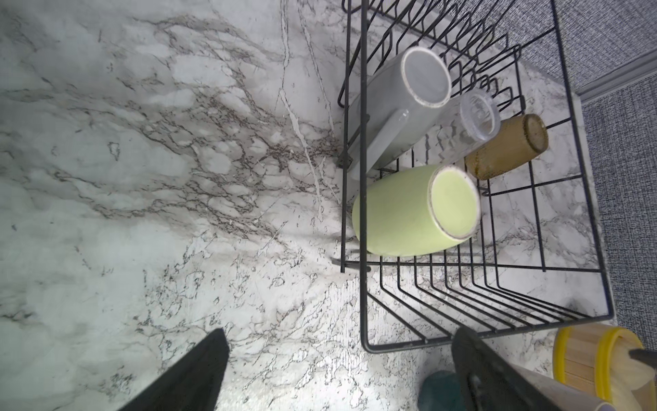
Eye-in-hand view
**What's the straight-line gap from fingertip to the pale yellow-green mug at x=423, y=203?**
I estimate 0.117 metres.

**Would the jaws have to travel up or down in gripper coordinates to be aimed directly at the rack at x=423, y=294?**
It's down.

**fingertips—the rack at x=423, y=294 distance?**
Distance is 0.252 metres.

